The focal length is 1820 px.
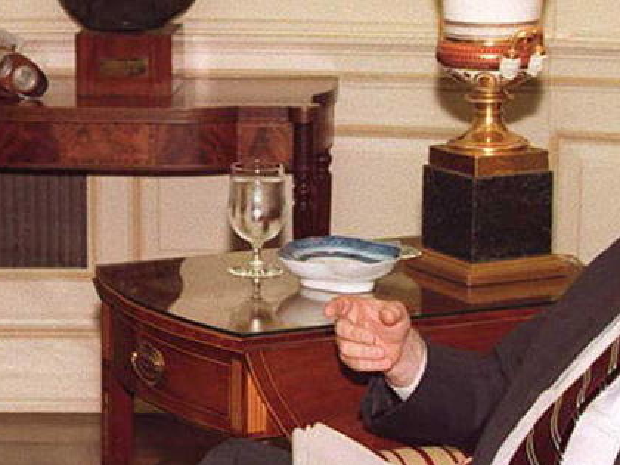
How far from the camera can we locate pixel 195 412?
2.66 metres

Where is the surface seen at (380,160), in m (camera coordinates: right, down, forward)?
(0.18, -0.18, 4.62)

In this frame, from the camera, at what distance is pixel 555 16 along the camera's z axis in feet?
14.5

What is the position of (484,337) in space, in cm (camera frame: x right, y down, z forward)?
(26, 16, 277)

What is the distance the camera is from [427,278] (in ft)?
9.58

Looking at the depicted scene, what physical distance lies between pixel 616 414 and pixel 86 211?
266 centimetres

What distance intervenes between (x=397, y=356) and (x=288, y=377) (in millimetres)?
191

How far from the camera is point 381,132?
4.60m

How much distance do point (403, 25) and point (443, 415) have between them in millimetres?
2193

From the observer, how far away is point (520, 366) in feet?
8.22

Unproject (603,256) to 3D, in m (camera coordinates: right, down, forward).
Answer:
(0.40, 0.03, 2.51)

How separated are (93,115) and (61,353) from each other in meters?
0.93

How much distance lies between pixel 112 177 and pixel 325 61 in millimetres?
624

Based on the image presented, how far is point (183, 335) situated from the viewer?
8.69 feet

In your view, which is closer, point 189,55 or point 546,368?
point 546,368

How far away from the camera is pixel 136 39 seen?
422 centimetres

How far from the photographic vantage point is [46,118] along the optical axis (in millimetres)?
4022

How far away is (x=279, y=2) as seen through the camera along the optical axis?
15.0ft

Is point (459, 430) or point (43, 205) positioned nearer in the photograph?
point (459, 430)

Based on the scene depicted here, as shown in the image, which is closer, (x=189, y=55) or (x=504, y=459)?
(x=504, y=459)

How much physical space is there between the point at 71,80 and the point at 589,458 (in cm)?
247
